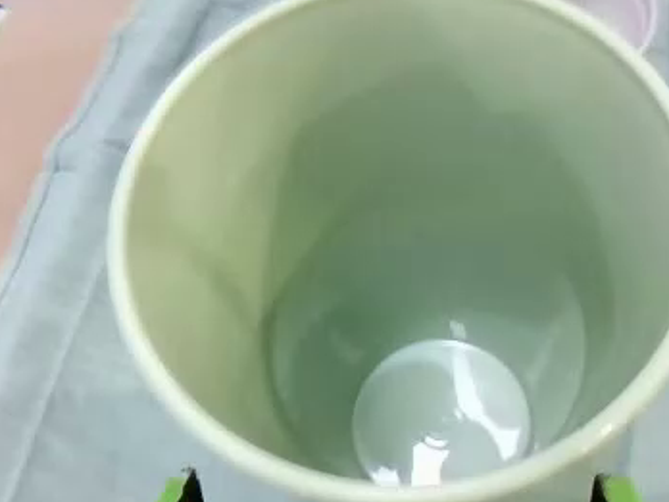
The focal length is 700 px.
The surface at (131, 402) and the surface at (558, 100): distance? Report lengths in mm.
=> 207 millimetres
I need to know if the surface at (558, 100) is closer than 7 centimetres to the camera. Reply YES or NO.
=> NO
